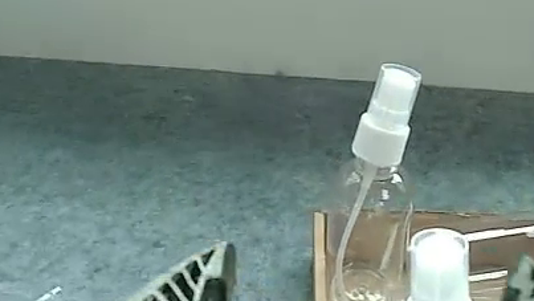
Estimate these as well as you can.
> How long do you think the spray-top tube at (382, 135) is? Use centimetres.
4.4 cm
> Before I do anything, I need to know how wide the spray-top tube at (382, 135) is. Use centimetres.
1.8 cm
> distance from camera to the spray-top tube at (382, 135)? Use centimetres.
25.4 cm
